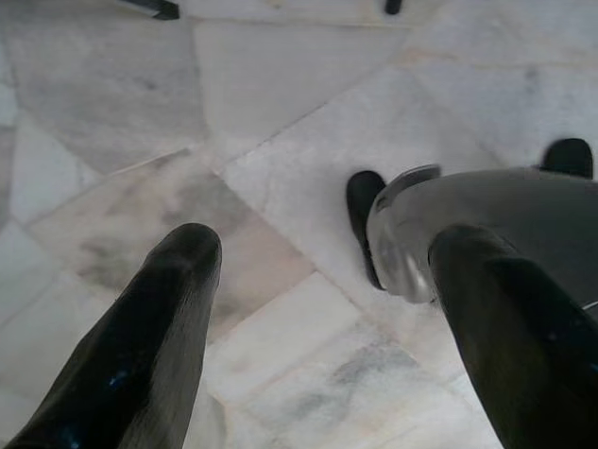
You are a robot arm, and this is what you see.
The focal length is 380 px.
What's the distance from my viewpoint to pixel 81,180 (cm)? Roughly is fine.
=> 62
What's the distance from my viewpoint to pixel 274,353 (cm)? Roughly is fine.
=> 65
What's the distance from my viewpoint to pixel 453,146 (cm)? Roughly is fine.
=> 58
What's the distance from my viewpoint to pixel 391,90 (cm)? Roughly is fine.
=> 57
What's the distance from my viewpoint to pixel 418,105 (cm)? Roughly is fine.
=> 57
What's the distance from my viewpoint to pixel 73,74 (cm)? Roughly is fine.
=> 59
